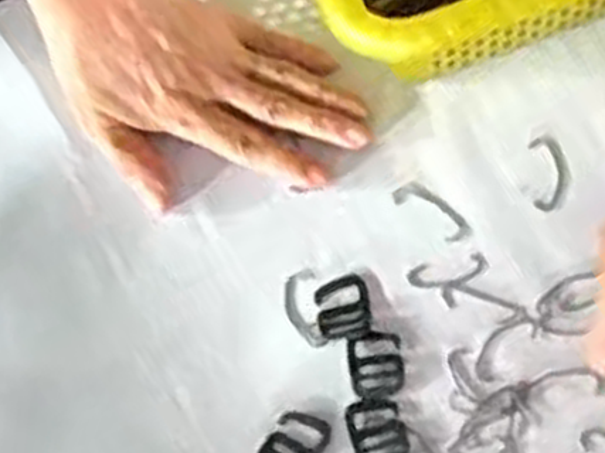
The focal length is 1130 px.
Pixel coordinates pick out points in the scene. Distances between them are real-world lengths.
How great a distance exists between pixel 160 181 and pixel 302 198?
0.069 m

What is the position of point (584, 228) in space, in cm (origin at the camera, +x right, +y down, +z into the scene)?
(13.9, 0.1, 54.3)

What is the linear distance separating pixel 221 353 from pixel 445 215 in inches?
4.99

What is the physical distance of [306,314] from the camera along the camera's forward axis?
546mm

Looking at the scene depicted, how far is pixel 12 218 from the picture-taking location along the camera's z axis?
59.0 centimetres

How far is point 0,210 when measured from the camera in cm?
59.2

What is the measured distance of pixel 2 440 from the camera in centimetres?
55.5

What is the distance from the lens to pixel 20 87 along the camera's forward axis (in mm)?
618

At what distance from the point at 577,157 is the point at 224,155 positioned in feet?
0.578

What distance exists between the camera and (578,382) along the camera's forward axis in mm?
514

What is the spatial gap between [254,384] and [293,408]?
0.074 ft

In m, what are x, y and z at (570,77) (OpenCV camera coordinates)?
(0.138, -0.078, 0.571)

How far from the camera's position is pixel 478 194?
0.554 metres

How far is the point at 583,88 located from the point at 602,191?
0.058 metres

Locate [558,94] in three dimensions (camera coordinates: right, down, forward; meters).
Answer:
(0.131, -0.068, 0.569)

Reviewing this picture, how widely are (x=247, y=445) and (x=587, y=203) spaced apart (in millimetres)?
202

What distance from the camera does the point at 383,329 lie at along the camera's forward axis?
0.541 metres

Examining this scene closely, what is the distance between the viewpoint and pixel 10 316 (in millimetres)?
574
